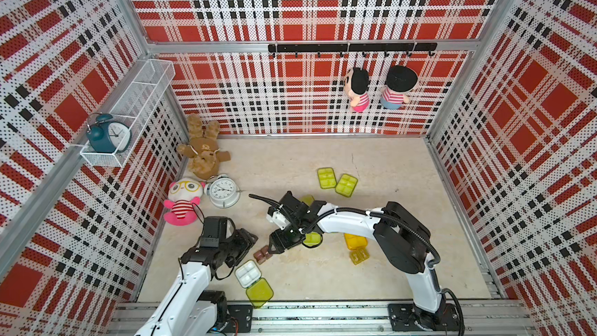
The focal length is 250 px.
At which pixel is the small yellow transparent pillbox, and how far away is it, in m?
(357, 257), 0.850 m
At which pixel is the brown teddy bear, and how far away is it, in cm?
(203, 151), 105.3 cm
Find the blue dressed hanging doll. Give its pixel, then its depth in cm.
(400, 80), 93.9 cm
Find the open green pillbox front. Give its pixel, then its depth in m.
(259, 293), 0.804 m
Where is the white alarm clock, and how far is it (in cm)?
(223, 191), 99.9 cm
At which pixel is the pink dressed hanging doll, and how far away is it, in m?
(356, 84), 0.963 m
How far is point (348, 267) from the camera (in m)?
0.852
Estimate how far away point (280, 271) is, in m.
0.848
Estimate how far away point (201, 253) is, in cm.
61.0
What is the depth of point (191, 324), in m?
0.558
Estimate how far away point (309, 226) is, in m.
0.665
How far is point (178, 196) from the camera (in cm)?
94.8
